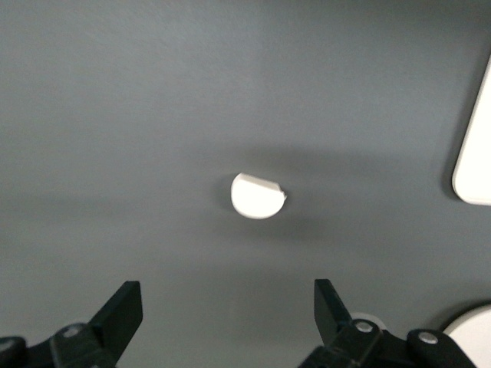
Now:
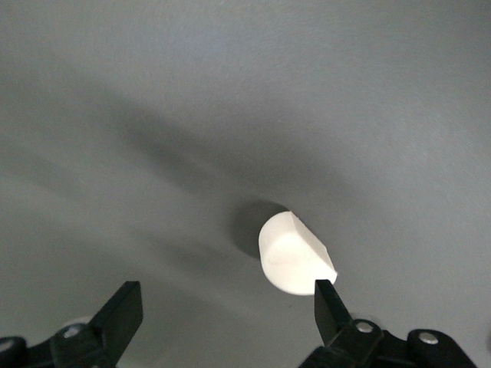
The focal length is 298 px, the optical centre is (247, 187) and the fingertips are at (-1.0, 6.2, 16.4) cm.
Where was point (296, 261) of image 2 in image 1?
[254, 195]
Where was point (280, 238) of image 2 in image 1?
[238, 184]
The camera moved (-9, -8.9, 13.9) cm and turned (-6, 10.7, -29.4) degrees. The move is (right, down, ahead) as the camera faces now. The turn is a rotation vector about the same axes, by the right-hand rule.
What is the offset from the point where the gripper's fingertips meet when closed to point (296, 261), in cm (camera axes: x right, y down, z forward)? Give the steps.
Same point in image 1: (254, 195)
Lens distortion: small
With the camera's turn undone = (254, 195) rotated by (6, -10.7, 29.4) degrees = (203, 153)
Shift in y = 153 - 261 = -108 px
Pixels from centre = 153 - 187 = -34 px
Depth = (focal length * move down - pixels from centre * move ahead) / shift = (298 * (-8.9) - (-34) * 13.9) / (-108) = (-2652.2 - (-472.6)) / (-108) = -2179.6 / (-108) = 20.2 cm
Right of the camera = (x - centre x) * depth / focal length = (296 - 247) * 20.2 / 298 = 3.3 cm
Down from the camera = (y - centre y) * depth / focal length = (261 - 187) * 20.2 / 298 = 5.0 cm
From the fingertips = (right, down, depth) - fingertips = (3.3, 5.0, 20.2) - (-1.0, 6.2, 16.4) = (4.3, -1.2, 3.8) cm
Between the fingers? no
